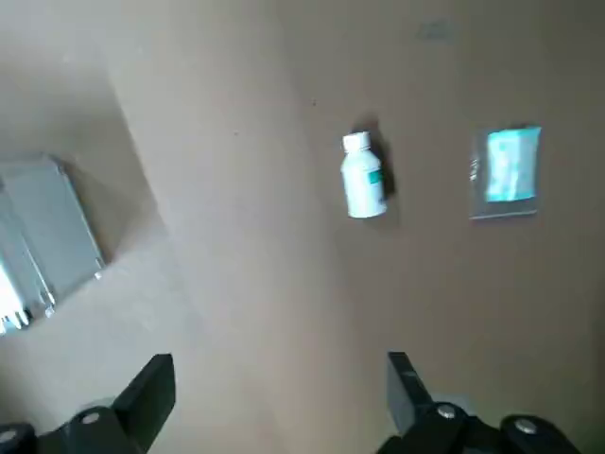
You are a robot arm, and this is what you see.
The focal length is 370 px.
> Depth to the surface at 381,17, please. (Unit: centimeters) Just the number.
42.1
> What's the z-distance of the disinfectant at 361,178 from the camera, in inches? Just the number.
17.3
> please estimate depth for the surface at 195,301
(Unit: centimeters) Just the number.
51.6
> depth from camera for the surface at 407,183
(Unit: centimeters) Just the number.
47.8
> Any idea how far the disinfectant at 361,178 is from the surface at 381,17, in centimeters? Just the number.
18.7
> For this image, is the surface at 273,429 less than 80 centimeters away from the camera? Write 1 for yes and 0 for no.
1
